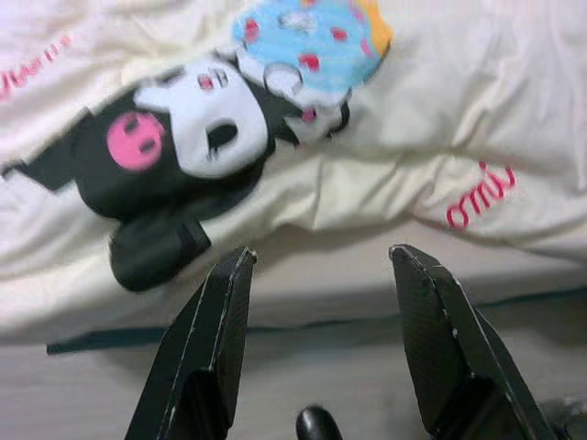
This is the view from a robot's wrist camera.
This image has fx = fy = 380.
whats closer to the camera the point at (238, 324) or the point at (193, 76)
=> point at (238, 324)
